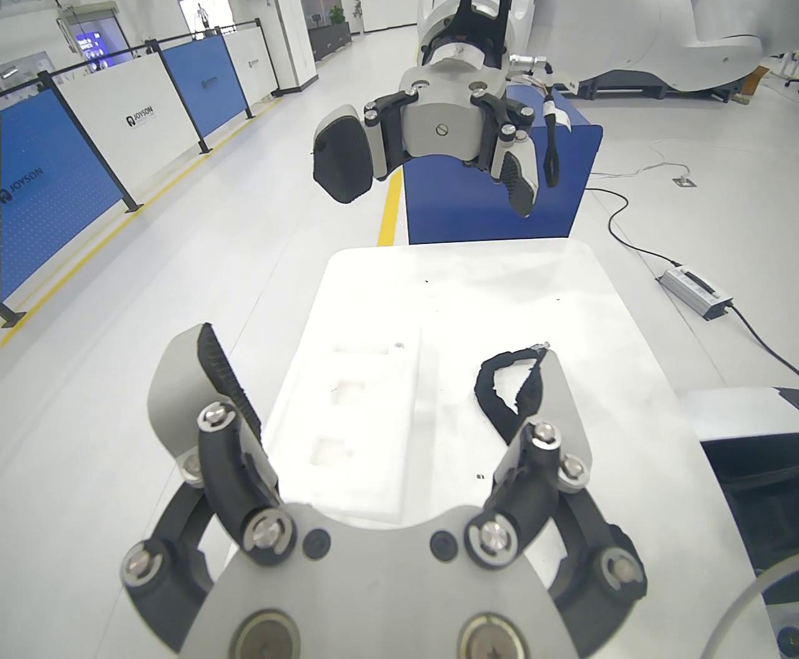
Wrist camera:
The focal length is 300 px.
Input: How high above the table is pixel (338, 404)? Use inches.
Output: 1.0 inches
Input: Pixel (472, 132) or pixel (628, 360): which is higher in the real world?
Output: Pixel (472, 132)
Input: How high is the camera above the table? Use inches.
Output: 16.2 inches
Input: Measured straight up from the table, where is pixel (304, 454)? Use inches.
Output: 1.1 inches
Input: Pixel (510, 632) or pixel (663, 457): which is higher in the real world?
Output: Pixel (510, 632)
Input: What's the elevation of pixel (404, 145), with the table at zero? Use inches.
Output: 13.4 inches
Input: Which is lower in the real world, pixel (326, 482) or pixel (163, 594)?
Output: Pixel (326, 482)
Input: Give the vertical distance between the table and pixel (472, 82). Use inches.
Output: 14.7 inches
